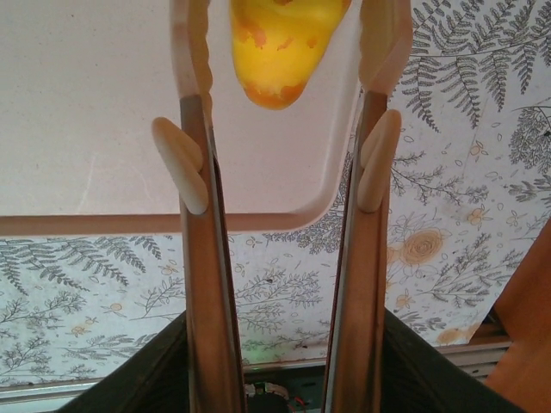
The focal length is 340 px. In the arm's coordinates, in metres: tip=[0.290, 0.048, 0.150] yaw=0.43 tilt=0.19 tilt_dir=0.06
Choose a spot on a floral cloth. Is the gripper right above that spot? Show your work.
Floral cloth: pixel (84, 300)
Going straight down, the gripper lands at: (241, 150)
Offset right in the picture: about -0.132 m
Offset up in the picture: about -0.115 m
Picture right, in the arm's axes = (cos(yaw), sin(yaw)) = (cos(0.43), sin(0.43)) = (0.909, 0.417)
Picture up, in the arm's axes = (-sin(yaw), cos(yaw)) = (-0.417, 0.909)
Move = offset right * picture right + offset up * picture up = -0.132 * (0.909, 0.417) + (-0.115) * (-0.417, 0.909) = (-0.072, -0.160) m
New position = tip + move = (0.290, 0.048) + (-0.072, -0.160) = (0.218, -0.112) m
Length of the move = sqrt((-0.072)^2 + (-0.160)^2) = 0.175 m
Lined up (within 0.02 m)? 0.175 >= 0.02, so no
